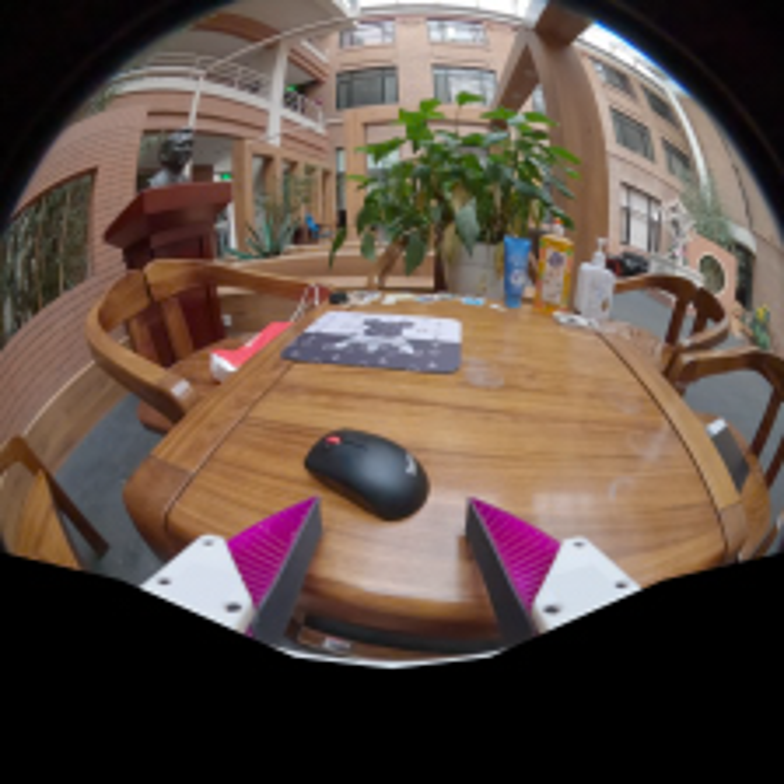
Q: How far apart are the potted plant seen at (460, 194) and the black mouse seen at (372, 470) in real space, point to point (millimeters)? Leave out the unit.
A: 1016
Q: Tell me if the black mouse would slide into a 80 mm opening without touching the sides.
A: Yes
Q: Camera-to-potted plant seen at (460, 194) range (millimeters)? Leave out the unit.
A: 872
